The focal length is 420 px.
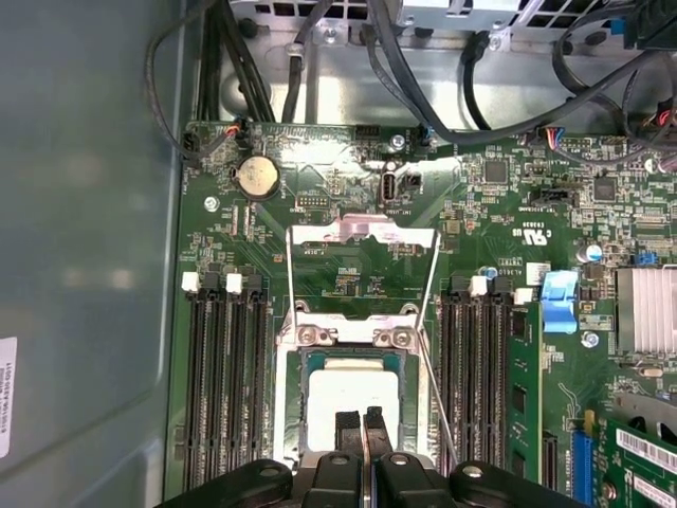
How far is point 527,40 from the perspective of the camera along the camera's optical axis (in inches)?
9.43

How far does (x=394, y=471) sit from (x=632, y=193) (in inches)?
8.00

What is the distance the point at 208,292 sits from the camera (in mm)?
198

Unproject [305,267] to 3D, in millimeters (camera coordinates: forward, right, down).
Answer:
(212, -16, 4)

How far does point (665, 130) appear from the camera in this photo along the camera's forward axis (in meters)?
0.215

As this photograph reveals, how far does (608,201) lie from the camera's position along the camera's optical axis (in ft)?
0.716

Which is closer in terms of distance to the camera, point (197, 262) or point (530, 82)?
point (197, 262)

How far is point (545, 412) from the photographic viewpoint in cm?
20.9

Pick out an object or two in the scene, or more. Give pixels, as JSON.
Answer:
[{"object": "cpu cover", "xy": [363, 227]}]

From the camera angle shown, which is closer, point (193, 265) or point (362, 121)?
point (193, 265)

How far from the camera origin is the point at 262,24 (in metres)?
0.235

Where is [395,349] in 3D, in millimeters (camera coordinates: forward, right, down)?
(205, 29, 45)

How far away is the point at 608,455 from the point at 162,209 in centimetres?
23.4

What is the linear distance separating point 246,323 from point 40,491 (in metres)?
0.103

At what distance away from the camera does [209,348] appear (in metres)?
0.206

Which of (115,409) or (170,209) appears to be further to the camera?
(170,209)

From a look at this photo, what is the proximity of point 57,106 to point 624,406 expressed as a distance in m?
0.242

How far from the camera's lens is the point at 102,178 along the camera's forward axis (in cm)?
14.6
